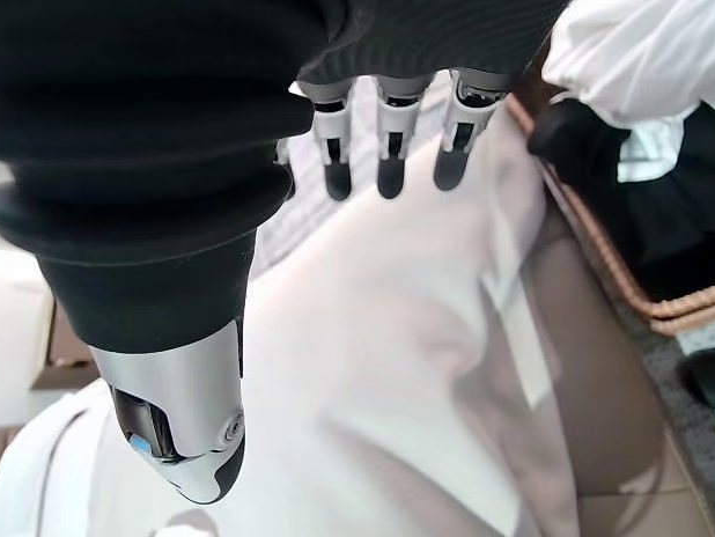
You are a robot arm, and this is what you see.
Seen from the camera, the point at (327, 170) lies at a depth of 15.8 cm.
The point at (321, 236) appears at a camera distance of 38.3 cm.
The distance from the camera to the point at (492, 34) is 8.4 cm.
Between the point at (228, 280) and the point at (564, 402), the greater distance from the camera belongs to the point at (564, 402).
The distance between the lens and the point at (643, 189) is 35.1 cm.
